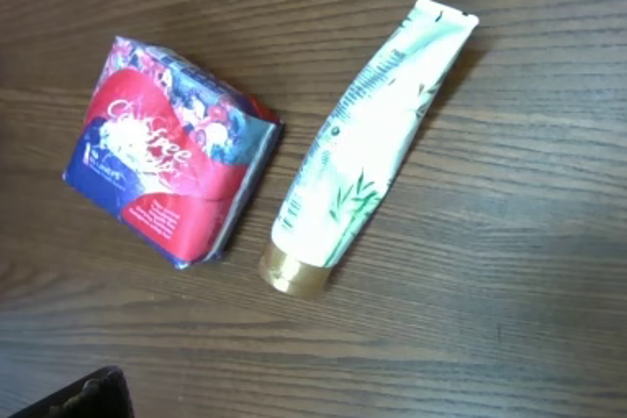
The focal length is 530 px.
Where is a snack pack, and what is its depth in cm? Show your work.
Pixel: (177, 140)
Opposite edges: (87, 114), (247, 196)
Apparent size = sqrt((247 - 87)**2 + (196 - 114)**2) = 180 px
Real size ~ 13.0 cm
Distance from the camera = focal length * real size / apparent size = 530 * 13.0 / 180 = 38.3 cm
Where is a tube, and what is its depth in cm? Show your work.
Pixel: (365, 136)
Opposite edges: (283, 290), (437, 3)
Apparent size = sqrt((437 - 283)**2 + (290 - 3)**2) = 326 px
Real size ~ 21.0 cm
Distance from the camera = focal length * real size / apparent size = 530 * 21.0 / 326 = 34.1 cm
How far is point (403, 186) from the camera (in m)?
0.368
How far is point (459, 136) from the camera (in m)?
0.355
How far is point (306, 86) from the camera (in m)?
0.390
